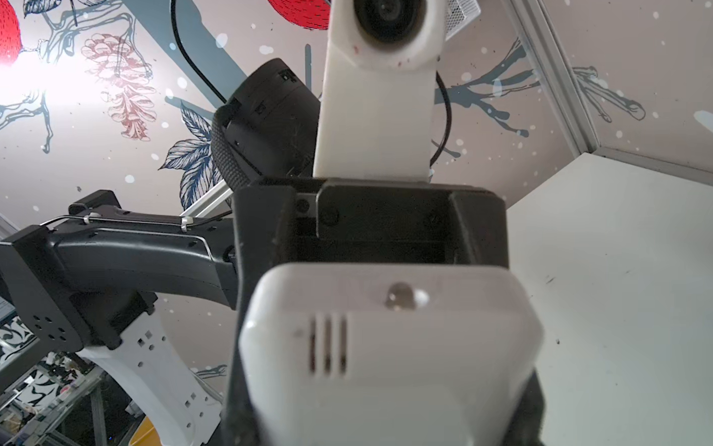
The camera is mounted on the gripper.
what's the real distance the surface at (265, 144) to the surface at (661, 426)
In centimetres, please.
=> Estimated: 36.3 centimetres.
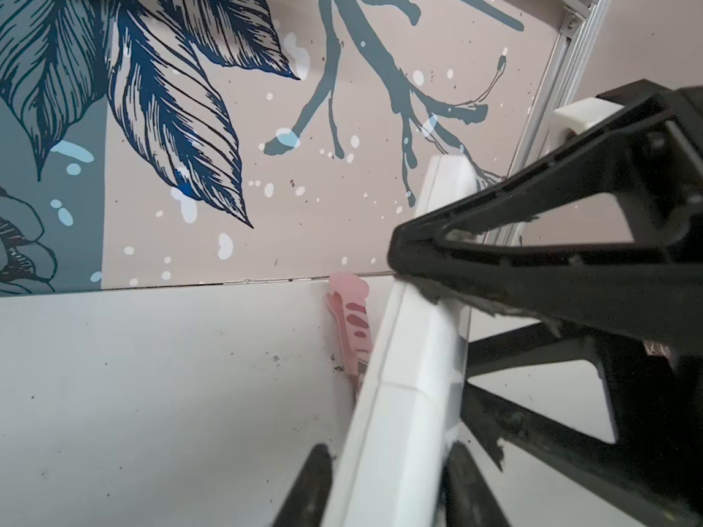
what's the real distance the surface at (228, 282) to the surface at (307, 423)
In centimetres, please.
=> Estimated: 22.4 centimetres.
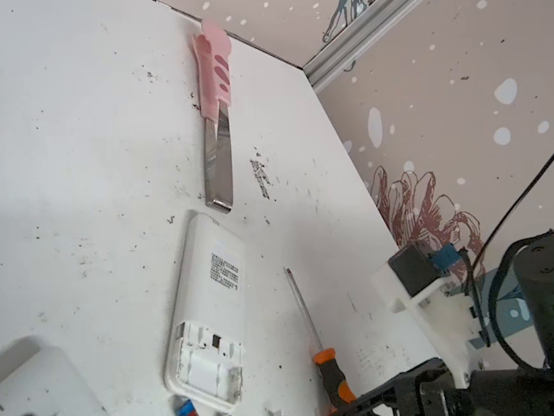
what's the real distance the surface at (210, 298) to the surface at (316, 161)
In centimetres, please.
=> Estimated: 34.2 centimetres.
